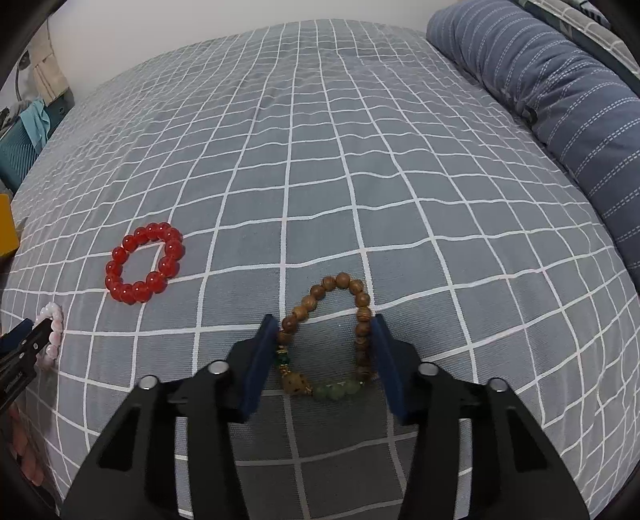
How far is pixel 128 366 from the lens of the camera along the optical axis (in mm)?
104

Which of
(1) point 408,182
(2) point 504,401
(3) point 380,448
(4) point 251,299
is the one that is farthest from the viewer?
(1) point 408,182

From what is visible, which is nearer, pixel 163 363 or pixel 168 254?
pixel 163 363

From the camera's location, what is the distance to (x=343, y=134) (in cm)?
23.4

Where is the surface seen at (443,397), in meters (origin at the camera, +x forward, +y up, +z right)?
(0.058, -0.040, 0.034)

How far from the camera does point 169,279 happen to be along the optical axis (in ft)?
0.45

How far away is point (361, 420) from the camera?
3.85 inches

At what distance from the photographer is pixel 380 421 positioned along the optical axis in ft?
0.32

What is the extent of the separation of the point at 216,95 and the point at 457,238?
418mm

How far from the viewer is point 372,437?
0.306 feet

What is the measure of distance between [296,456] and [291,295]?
85mm

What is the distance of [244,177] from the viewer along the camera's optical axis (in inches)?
7.68

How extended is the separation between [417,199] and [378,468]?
17.8 centimetres

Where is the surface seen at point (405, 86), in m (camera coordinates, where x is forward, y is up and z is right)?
(0.330, 0.300, 0.135)

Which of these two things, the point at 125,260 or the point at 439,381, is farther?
the point at 125,260

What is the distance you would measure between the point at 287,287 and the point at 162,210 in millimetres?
140

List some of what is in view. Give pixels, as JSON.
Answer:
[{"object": "wooden bracelet", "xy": [332, 336]}]

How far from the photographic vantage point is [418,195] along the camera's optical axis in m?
0.18
